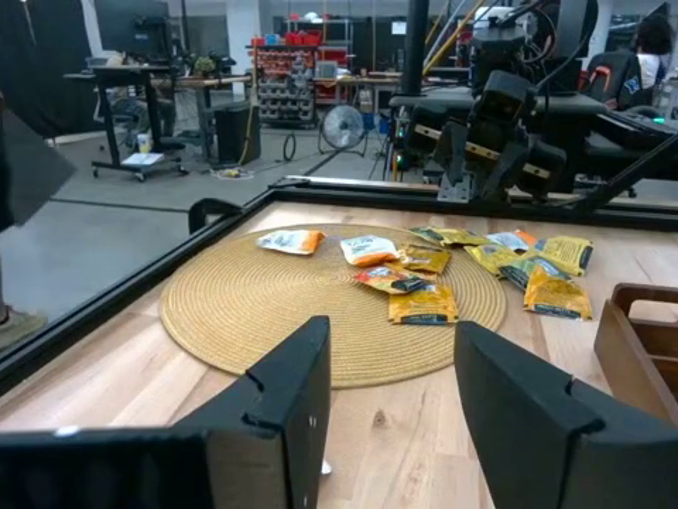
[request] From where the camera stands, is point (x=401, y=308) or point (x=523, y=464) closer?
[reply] point (x=523, y=464)
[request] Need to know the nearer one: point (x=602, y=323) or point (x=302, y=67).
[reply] point (x=602, y=323)
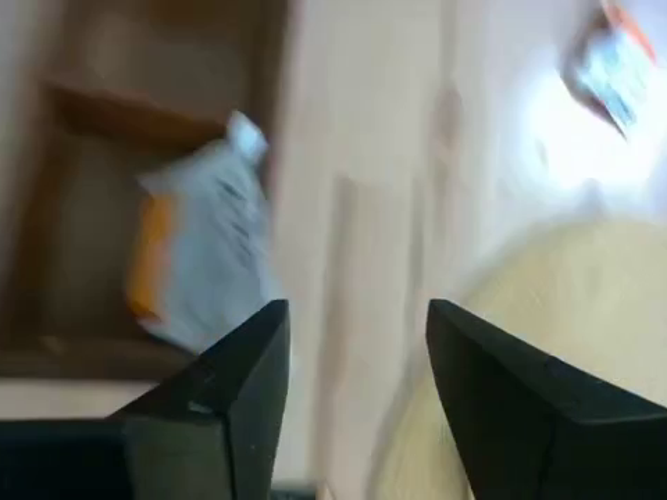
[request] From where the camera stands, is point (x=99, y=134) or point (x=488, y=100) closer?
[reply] point (x=99, y=134)
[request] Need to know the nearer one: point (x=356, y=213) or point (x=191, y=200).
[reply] point (x=191, y=200)
